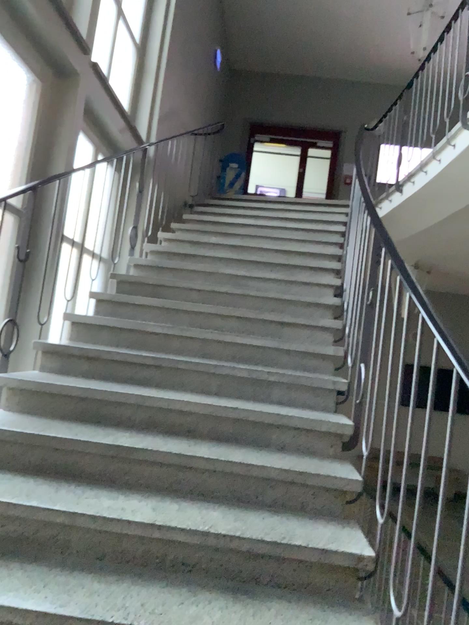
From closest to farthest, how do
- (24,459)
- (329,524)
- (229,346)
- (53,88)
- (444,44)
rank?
(329,524) → (24,459) → (229,346) → (53,88) → (444,44)

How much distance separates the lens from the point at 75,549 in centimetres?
170

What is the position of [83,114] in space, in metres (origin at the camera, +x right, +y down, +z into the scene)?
(-1.08, -1.37, 3.77)

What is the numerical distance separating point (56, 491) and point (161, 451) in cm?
40

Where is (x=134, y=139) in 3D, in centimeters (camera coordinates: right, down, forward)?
(-84, -142, 445)

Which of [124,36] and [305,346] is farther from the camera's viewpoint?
[124,36]

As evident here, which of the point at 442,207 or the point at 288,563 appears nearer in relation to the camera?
the point at 288,563

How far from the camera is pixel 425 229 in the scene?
16.4 ft

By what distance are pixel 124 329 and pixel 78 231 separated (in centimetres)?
72

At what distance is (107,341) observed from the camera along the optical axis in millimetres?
2971

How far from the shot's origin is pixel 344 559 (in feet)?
5.52

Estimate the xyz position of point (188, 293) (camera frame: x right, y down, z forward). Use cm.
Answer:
(-31, -9, 355)

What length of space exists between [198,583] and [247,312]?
1.92 meters

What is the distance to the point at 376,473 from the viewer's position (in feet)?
6.12

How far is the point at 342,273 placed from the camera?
3.73 m

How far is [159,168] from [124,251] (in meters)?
1.13

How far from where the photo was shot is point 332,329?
10.5 ft

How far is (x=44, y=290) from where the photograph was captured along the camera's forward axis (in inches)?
107

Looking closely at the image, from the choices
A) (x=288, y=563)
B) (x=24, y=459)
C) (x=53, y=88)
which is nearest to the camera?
(x=288, y=563)

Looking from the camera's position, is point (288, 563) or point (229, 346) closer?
point (288, 563)

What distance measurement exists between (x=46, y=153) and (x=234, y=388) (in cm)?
199

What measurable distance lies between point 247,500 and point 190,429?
0.46 meters

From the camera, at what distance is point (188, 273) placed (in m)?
3.87
